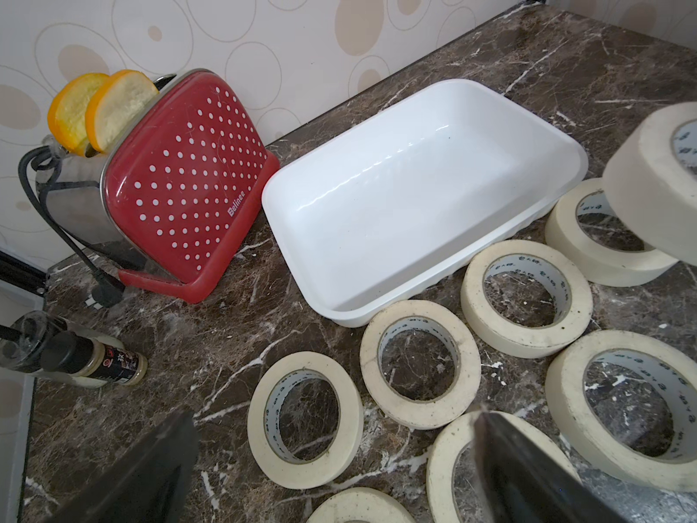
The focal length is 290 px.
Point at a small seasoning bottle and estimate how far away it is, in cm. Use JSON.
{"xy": [74, 354], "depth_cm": 31.1}
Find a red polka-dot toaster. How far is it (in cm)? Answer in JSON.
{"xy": [187, 171], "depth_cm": 35.4}
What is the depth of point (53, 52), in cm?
40.2
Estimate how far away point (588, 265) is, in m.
0.31
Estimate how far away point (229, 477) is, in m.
0.31
